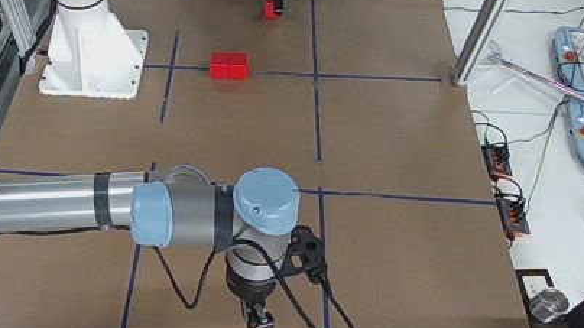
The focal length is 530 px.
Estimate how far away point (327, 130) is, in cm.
134.9
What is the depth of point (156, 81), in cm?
145.1
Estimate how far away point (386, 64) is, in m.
1.497
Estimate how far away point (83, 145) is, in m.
1.318
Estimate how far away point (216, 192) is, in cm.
61.6
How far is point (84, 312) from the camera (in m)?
1.065
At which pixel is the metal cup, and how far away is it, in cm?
(548, 304), 108.9 cm
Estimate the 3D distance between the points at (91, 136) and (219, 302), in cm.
55.4
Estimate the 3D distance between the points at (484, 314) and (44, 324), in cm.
87.6
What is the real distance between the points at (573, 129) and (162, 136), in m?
1.125
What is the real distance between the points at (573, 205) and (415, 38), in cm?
62.2
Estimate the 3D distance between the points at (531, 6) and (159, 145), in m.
1.410
